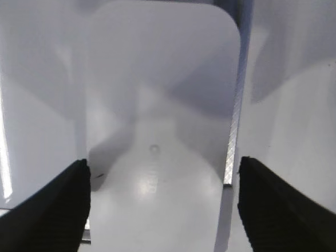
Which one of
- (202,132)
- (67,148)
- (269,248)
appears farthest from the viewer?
(67,148)

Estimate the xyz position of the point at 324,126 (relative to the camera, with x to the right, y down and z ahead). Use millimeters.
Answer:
(89, 0, 162)

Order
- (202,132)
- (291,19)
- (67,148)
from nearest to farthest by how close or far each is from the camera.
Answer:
(202,132) < (291,19) < (67,148)

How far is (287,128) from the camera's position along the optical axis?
16.3 cm

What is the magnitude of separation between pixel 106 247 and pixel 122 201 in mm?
29

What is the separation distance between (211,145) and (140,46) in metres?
0.051

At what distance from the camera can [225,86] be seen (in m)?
0.114

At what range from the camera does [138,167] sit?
0.125 meters

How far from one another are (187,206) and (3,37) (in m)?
0.130

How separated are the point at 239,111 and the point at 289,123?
31mm

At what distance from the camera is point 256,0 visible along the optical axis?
5.48 inches

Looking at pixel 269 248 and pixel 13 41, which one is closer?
pixel 269 248

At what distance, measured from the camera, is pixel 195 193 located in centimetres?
13.2

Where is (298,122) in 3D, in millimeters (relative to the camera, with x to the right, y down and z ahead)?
(74, -2, 162)

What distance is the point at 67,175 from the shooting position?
100mm

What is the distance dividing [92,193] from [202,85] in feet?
0.227

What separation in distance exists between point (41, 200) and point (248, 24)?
121mm

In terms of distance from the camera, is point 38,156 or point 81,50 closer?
point 81,50

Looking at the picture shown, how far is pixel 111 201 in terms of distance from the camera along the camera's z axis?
0.131m

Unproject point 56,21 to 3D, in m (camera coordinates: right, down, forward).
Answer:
(-0.058, -0.054, 0.146)

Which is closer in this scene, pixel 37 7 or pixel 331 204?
pixel 37 7

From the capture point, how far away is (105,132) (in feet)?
0.392

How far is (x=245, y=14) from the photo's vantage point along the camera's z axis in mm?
139
